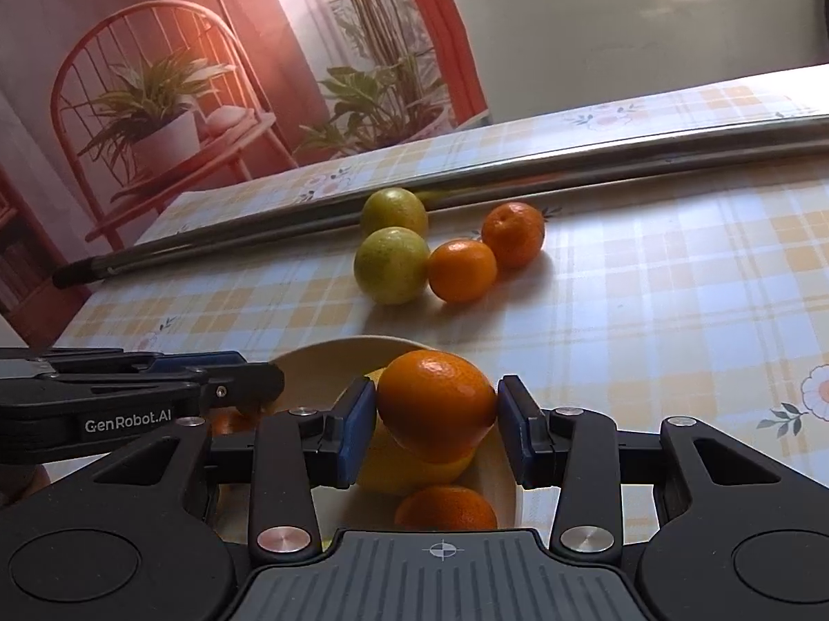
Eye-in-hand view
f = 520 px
> Distance of the lemon @ (389, 263) from the lens?
11.7 in
> Tell me how wide the mandarin @ (435, 400) is.
1.2 in
> 3 in of clearance, enough for the orange @ (462, 269)?
yep
> Am I right that the lemon @ (389, 263) is wider than 1.1 in?
yep
